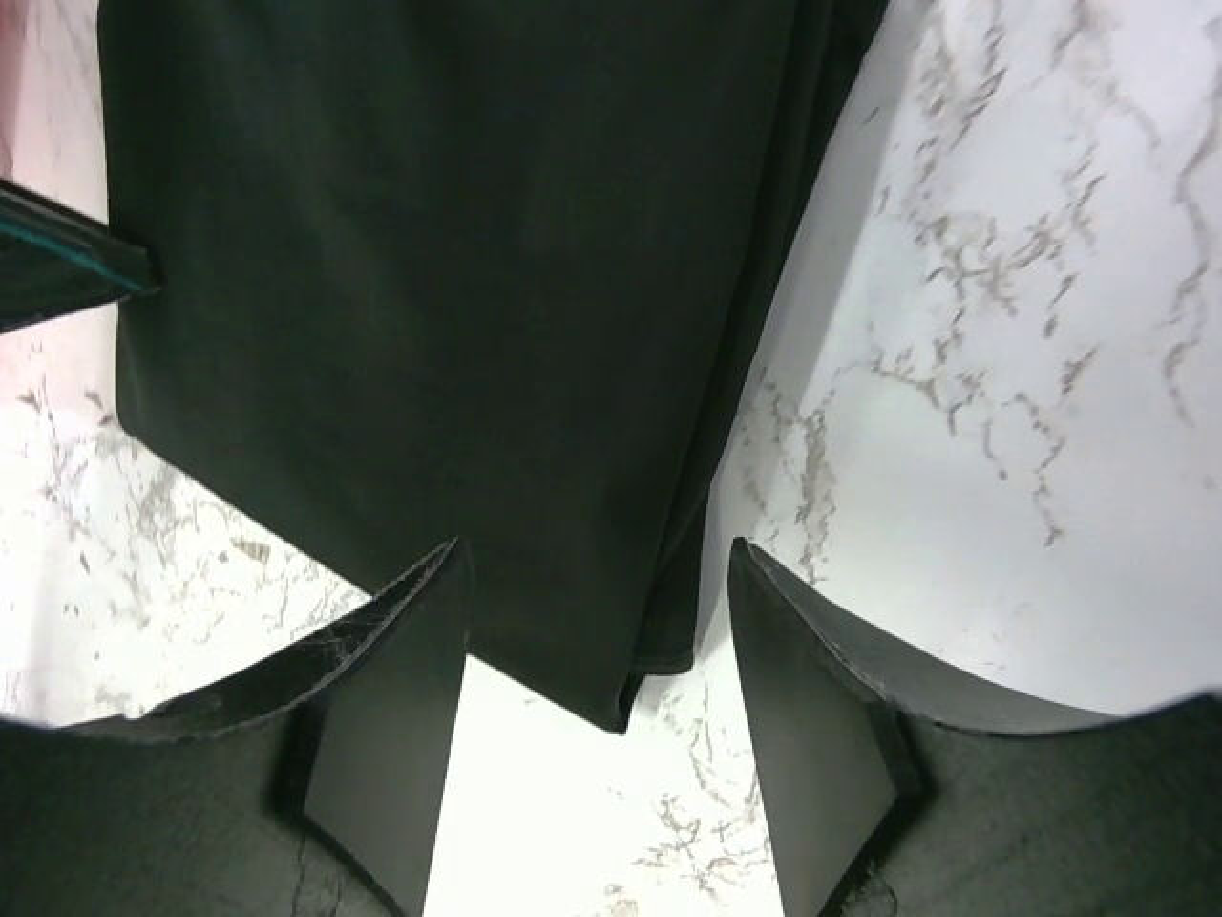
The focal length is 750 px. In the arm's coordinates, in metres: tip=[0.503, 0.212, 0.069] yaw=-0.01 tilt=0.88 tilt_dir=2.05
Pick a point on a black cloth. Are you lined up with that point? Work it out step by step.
Black cloth: pixel (468, 239)
Where the gripper would land if lowered vertically: (686, 524)
Gap right in the image ≈ -0.061 m
Gap up in the image ≈ 0.073 m
Image right, in the arm's axes = (cos(yaw), sin(yaw)) = (cos(-0.01), sin(-0.01)) = (1.000, -0.010)
Image up, in the arm's axes = (-sin(yaw), cos(yaw)) = (0.010, 1.000)
Move = gap right · image right + gap up · image up = -0.061 · (1.000, -0.010) + 0.073 · (0.010, 1.000) = (-0.060, 0.074) m
Target = tip + move = (0.503, 0.212) + (-0.060, 0.074) = (0.443, 0.286) m
Length of the move = √((-0.060)² + 0.074²) = 0.095 m
Lined up (within 0.02 m)? 0.095 ≥ 0.02, so no
